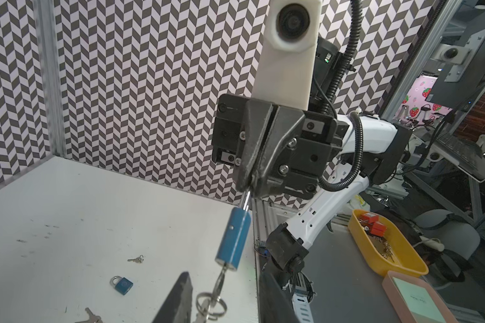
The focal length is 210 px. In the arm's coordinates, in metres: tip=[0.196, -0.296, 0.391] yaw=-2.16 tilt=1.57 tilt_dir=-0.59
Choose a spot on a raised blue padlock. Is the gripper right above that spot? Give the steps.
Raised blue padlock: pixel (234, 238)
Spot straight below the gripper: (221, 284)
Gap right in the picture: about 0.002 m
Gap up in the picture: about 0.010 m
Picture right, in the arm's axes = (cos(yaw), sin(yaw)) = (cos(-2.16), sin(-2.16)) = (-0.556, -0.831)
Picture up, in the arm's axes = (-sin(yaw), cos(yaw)) = (0.831, -0.556)
Move = gap right * picture right + gap up * picture up = 0.002 * (-0.556, -0.831) + 0.010 * (0.831, -0.556) = (0.007, -0.007) m
Goal = tip + move = (0.196, -0.296) + (0.007, -0.007) = (0.203, -0.303) m
Distance to move = sqrt(0.007^2 + (-0.007)^2) = 0.010 m
Lined up (within 0.02 m)? 0.010 < 0.02, so yes
